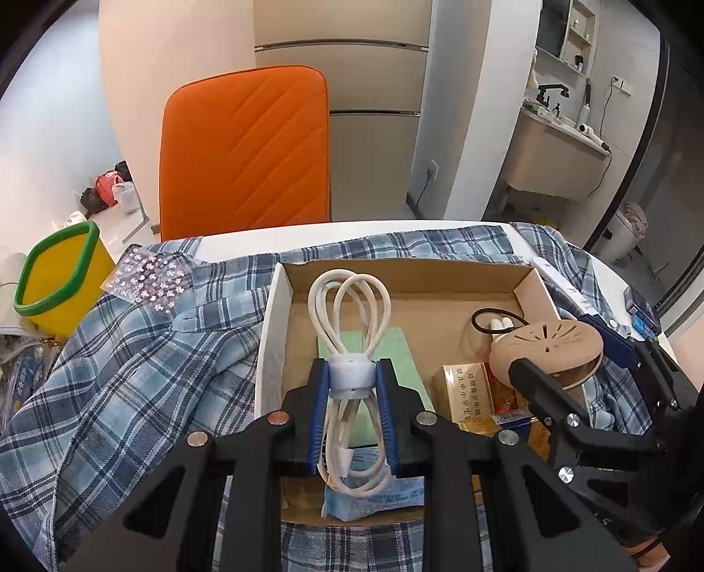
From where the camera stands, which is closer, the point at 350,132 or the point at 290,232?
the point at 290,232

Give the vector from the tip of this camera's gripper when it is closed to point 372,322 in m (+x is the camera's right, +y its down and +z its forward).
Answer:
(0.011, -0.022, 0.008)

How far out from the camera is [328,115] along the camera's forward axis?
34.8cm

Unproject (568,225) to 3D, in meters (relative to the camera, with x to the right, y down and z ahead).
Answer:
(1.638, -0.544, 1.500)

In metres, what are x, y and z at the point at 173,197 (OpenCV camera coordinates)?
(-0.370, -0.206, 0.443)

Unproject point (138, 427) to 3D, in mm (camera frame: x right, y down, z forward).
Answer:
(-150, 92, 129)

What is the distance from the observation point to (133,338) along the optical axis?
172 millimetres

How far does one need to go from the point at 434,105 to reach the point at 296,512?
4.918 feet

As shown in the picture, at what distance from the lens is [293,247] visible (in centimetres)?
28.8

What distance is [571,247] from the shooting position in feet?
0.982

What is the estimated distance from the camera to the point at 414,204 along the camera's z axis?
1549 millimetres

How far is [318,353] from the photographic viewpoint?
20.7 centimetres

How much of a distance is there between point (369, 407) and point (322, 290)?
0.205 ft

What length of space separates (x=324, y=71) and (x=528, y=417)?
0.893m

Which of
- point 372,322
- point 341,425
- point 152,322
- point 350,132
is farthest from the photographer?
point 350,132

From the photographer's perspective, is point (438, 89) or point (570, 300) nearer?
point (570, 300)

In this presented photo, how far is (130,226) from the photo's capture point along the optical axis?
1506 millimetres

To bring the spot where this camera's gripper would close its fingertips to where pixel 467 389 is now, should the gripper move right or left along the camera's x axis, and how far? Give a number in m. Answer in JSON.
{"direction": "right", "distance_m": 0.082}

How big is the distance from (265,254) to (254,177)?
236 mm

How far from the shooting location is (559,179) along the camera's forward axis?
3.456ft

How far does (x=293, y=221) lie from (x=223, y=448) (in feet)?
1.402

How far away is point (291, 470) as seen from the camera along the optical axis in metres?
0.062

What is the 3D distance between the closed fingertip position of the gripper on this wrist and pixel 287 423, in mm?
61

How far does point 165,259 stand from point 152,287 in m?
0.042

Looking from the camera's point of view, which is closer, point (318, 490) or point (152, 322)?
point (318, 490)

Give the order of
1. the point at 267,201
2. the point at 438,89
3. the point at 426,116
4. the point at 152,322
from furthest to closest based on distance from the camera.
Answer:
the point at 426,116 > the point at 438,89 > the point at 267,201 > the point at 152,322

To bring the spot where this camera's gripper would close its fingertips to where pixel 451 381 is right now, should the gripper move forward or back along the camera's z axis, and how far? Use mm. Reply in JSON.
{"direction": "forward", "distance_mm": 45}
